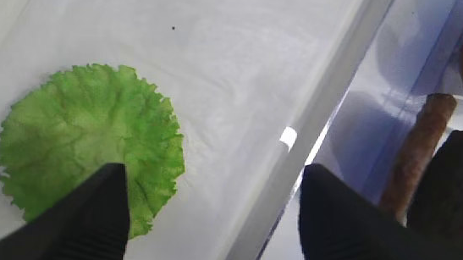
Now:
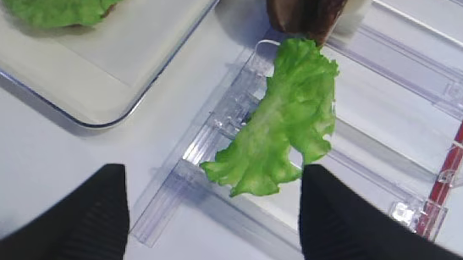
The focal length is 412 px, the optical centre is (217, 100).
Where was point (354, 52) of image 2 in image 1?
hidden
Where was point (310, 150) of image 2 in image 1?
out of view
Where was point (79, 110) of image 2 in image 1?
out of view
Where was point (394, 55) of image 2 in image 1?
out of view
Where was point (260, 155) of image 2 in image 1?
out of view
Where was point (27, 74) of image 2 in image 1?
out of view
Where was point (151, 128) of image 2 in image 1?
out of view
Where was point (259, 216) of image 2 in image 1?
out of view
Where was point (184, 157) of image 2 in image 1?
out of view
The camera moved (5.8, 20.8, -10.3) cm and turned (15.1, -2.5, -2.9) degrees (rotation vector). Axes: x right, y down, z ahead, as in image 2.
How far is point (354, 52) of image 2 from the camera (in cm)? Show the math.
Same point in image 1: hidden, so can't triangulate
Depth ≈ 35.3 cm
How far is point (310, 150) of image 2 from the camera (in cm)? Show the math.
Same point in image 1: out of view, so can't triangulate
Depth ≈ 22.2 cm
